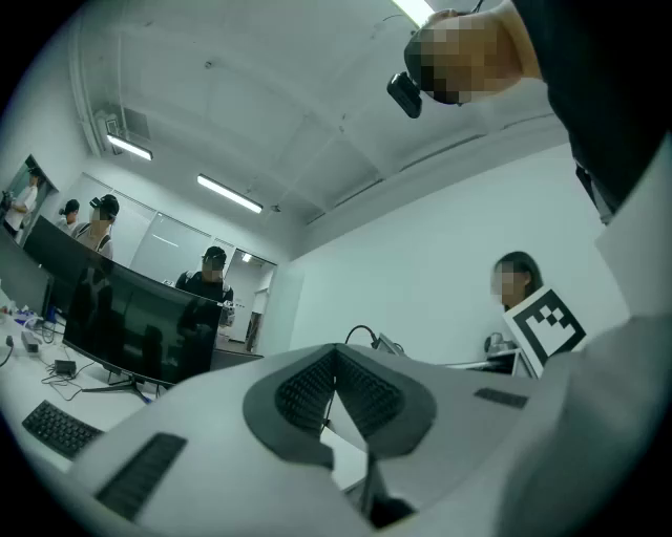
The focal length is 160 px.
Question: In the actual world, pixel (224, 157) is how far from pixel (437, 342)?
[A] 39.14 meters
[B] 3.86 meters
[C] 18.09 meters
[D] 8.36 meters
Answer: [B]

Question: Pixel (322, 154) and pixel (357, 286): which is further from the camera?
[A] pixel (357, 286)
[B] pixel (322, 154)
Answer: [B]

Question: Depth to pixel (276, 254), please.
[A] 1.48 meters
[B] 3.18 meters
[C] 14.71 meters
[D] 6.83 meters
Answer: [B]

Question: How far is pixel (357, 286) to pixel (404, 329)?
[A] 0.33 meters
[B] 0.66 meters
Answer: [B]

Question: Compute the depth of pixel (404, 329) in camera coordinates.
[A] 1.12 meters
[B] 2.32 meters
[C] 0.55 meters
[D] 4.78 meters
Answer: [A]

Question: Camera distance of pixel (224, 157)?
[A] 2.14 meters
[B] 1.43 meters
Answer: [A]

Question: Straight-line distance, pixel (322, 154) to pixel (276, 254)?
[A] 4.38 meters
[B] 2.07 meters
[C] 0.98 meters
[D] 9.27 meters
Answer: [B]

